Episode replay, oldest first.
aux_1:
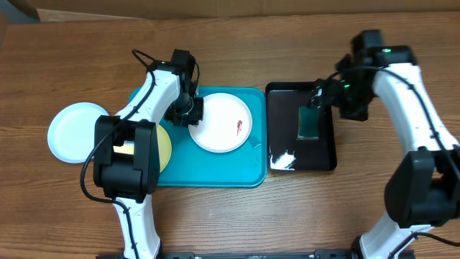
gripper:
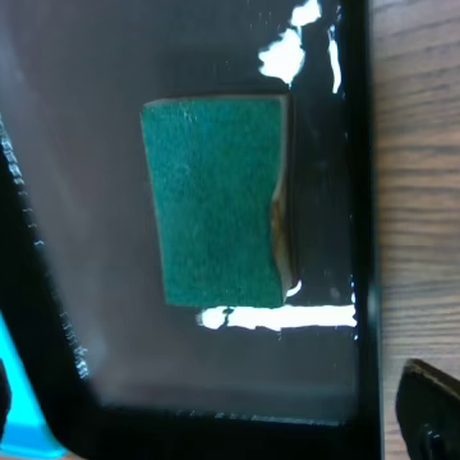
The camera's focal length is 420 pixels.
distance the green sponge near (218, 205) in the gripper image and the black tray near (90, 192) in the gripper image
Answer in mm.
78
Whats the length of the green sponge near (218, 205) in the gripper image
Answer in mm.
91
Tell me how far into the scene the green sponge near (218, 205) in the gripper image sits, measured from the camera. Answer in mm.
172
